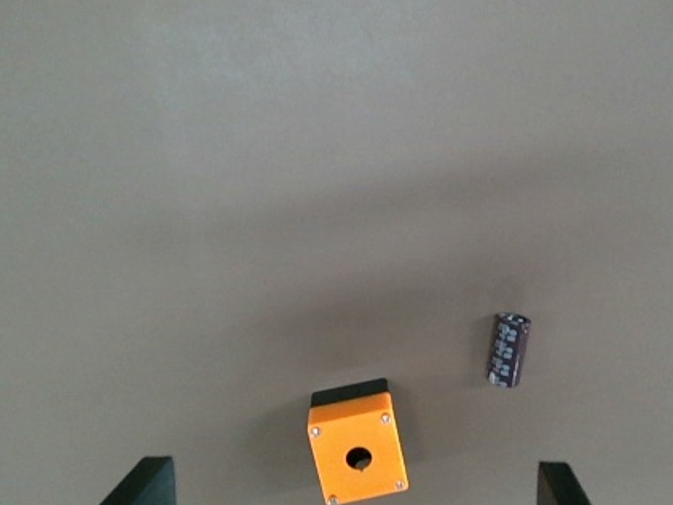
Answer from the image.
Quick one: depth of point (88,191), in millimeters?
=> Point (88,191) sits about 528mm away.
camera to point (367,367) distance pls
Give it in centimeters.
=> It's about 56.2cm away.
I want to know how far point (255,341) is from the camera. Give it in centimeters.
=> Point (255,341) sits about 55.7cm away.
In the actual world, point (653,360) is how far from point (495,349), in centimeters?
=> Approximately 15.9cm.
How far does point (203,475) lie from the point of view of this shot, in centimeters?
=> About 58.8cm from the camera.
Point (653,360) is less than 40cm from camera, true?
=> No.
